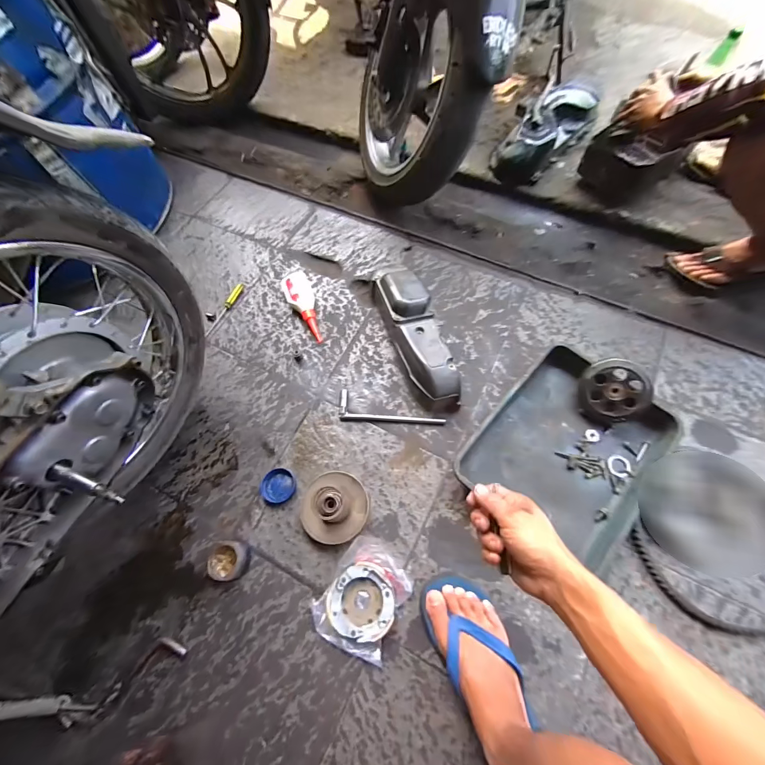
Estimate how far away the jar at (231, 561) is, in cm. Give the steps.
Opposite edges: (206, 562), (249, 561)
Physical size parallel to the image plane ≈ 7.2 cm
Apparent size = sqrt((249 - 206)^2 + (562 - 561)^2) = 43 px
Focal length ≈ 350 px
Distance = focal length * physical size / apparent size = 350 * 7.2 / 43 = 58.6 cm
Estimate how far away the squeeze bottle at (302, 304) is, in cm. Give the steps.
Opposite edges: (290, 273), (321, 343)
Physical size parallel to the image plane ≈ 17.8 cm
Apparent size = sqrt((321 - 290)^2 + (343 - 273)^2) = 77 px
Distance = focal length * physical size / apparent size = 350 * 17.8 / 77 = 80.9 cm
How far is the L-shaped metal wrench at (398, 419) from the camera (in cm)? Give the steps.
Opposite edges: (338, 413), (446, 420)
Physical size parallel to the image plane ≈ 21.8 cm
Apparent size = sqrt((446 - 338)^2 + (420 - 413)^2) = 108 px
Distance = focal length * physical size / apparent size = 350 * 21.8 / 108 = 70.6 cm
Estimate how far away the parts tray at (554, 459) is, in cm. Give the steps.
Opposite edges: (638, 366), (543, 511)
Physical size parallel to the image plane ≈ 31.5 cm
Apparent size = sqrt((638 - 543)^2 + (511 - 366)^2) = 173 px
Distance = focal length * physical size / apparent size = 350 * 31.5 / 173 = 63.7 cm
